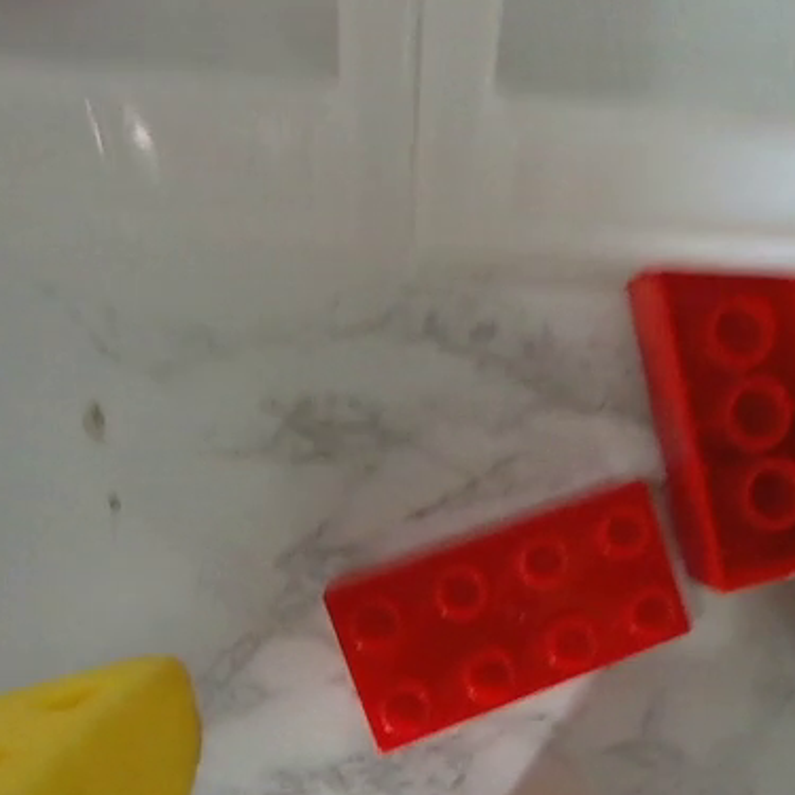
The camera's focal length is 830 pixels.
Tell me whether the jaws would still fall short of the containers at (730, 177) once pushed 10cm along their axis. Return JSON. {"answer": false}
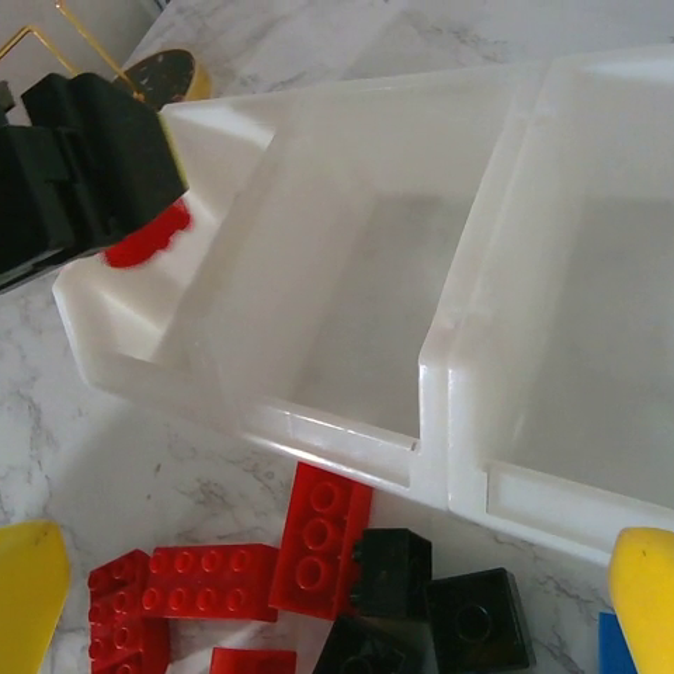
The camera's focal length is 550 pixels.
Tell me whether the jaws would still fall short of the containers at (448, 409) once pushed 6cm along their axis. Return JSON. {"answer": true}
